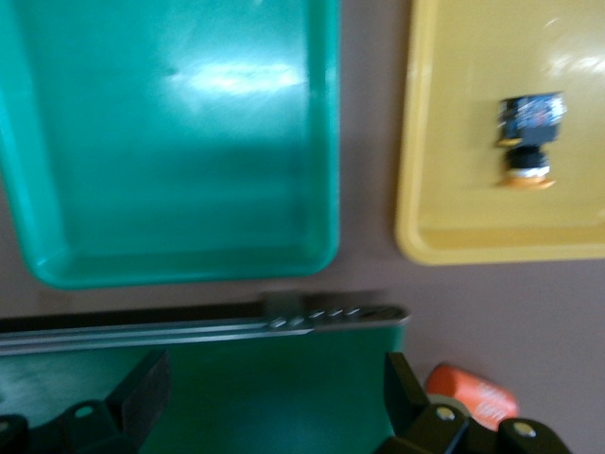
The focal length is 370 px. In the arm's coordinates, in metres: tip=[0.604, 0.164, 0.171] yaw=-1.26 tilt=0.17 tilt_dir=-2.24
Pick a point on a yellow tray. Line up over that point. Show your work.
Yellow tray: pixel (479, 52)
Spot straight below the gripper: (272, 246)
Offset right in the image ≈ 0.178 m
Offset up in the image ≈ 0.161 m
Image right, in the arm's axes = (cos(yaw), sin(yaw)) = (cos(-1.26), sin(-1.26)) = (0.306, -0.952)
Image up, in the arm's axes = (-sin(yaw), cos(yaw)) = (0.952, 0.306)
Move = offset right × image right + offset up × image up = 0.178 × (0.306, -0.952) + 0.161 × (0.952, 0.306) = (0.208, -0.120) m
Goal = tip + move = (0.604, 0.164) + (0.208, -0.120) = (0.812, 0.044) m
Length of the move = √(0.208² + (-0.120)²) = 0.240 m
Lined up before the move (within 0.02 m)? 0.240 ≥ 0.02, so no
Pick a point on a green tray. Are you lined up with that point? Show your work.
Green tray: pixel (168, 127)
Spot straight below the gripper: (272, 246)
Offset right in the image ≈ -0.079 m
Offset up in the image ≈ 0.105 m
Image right, in the arm's axes = (cos(yaw), sin(yaw)) = (cos(-1.26), sin(-1.26)) = (0.306, -0.952)
Image up, in the arm's axes = (-sin(yaw), cos(yaw)) = (0.952, 0.306)
Move = offset right × image right + offset up × image up = -0.079 × (0.306, -0.952) + 0.105 × (0.952, 0.306) = (0.076, 0.107) m
Goal = tip + move = (0.604, 0.164) + (0.076, 0.107) = (0.680, 0.271) m
Length of the move = √(0.076² + 0.107²) = 0.131 m
Lined up (within 0.02 m)? 0.131 ≥ 0.02, so no
